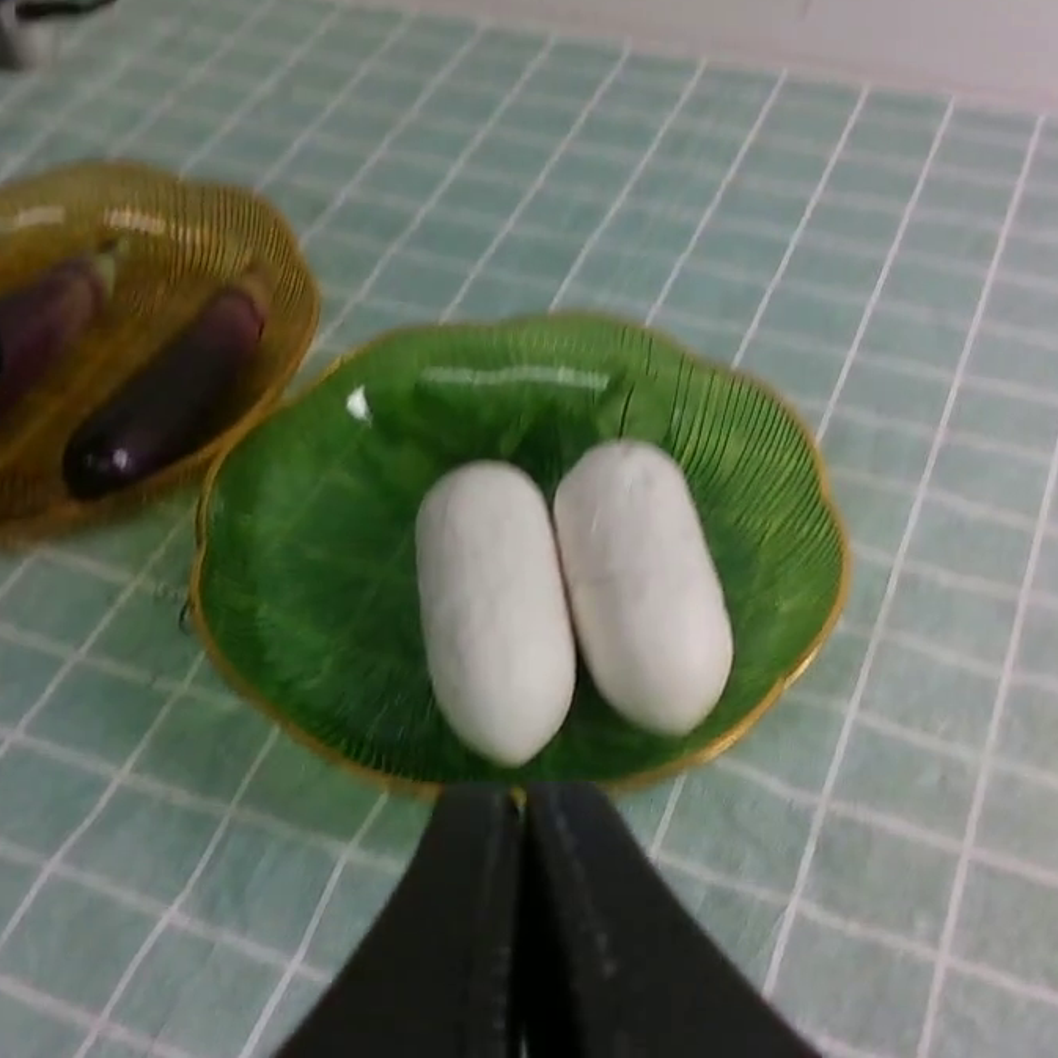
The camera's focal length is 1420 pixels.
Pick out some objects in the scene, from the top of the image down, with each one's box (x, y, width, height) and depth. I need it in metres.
purple eggplant: [63, 286, 203, 214]; 0.608 m
green bowl: [190, 313, 659, 479]; 0.575 m
white radish: [553, 440, 181, 296]; 0.495 m
white radish: [415, 462, 162, 305]; 0.492 m

